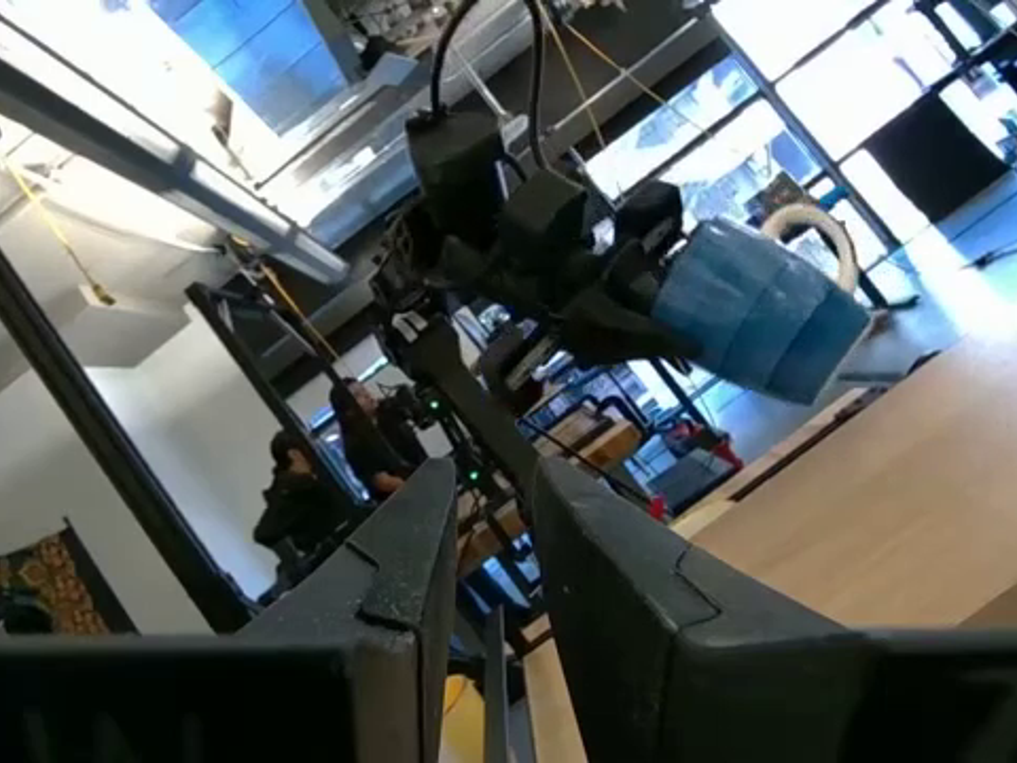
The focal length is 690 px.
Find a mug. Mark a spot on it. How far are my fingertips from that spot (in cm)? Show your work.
Where the fingertips would meet: at (513, 501), depth ~ 10.9 cm
Mug: at (755, 308), depth ~ 37.1 cm
Forward = object depth - fingertip depth = 37.1 - 10.9 = 26.2 cm
Right of the fingertips ~ 15.6 cm
Down from the fingertips ~ -5.9 cm
Total distance = sqrt(forward**2 + right**2 + down**2) = sqrt(26.2**2 + 15.6**2 + (-5.9)**2) = 31.1 cm
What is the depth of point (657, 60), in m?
3.766
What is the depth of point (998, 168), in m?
3.563
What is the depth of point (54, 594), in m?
2.404
